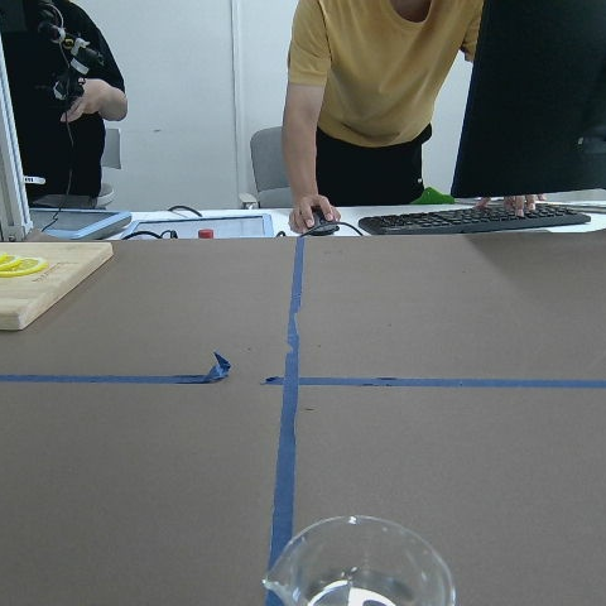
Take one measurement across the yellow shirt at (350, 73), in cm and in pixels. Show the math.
Actual size ≈ 40.6 cm
Edges: (289, 73), (447, 73)
Size in the image = 447 − 289 = 158 px
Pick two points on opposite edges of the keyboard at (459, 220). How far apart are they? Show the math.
Actual size ≈ 46.1 cm
Edges: (359, 225), (583, 214)
Size in the image = √((583 − 359)² + (225 − 214)²) = 224 px
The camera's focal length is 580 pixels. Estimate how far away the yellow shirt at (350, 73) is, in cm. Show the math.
Depth = focal length × actual size ÷ size in the image = 580 × 40.6 ÷ 158 = 149.0 cm
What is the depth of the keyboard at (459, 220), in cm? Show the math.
Depth = focal length × actual size ÷ size in the image = 580 × 46.1 ÷ 224 = 119.4 cm
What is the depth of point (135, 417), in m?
0.371
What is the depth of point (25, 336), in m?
0.500
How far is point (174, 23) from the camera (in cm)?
244.2
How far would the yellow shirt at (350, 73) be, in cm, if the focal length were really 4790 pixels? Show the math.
Depth = focal length × actual size ÷ size in the image = 4790 × 40.6 ÷ 158 = 1230.8 cm
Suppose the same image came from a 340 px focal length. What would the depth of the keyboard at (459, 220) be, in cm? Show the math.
Depth = focal length × actual size ÷ size in the image = 340 × 46.1 ÷ 224 = 70.0 cm
